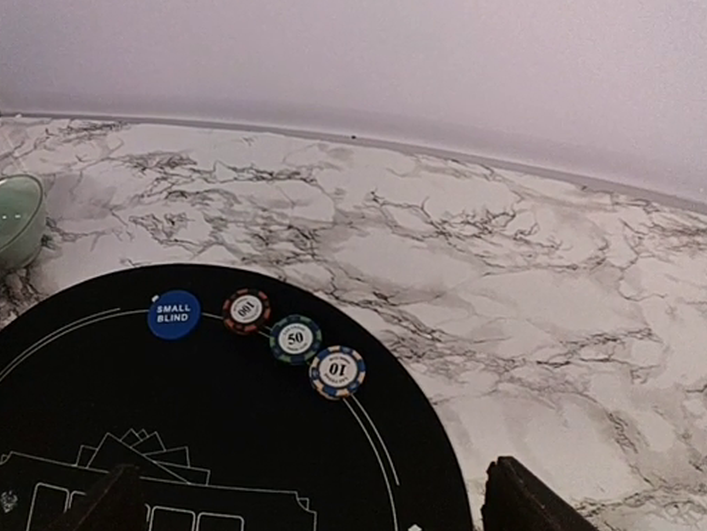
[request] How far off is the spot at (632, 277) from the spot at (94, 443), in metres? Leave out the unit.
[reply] 0.502
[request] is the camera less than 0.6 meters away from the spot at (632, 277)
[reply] yes
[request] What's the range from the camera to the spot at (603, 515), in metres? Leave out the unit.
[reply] 0.289
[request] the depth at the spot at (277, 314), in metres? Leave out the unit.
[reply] 0.392
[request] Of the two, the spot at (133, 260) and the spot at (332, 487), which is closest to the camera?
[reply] spot at (332, 487)
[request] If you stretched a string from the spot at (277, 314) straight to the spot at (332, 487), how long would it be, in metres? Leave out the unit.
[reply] 0.150
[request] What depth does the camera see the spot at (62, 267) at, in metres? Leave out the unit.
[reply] 0.428
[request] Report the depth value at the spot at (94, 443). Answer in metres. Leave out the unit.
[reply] 0.321
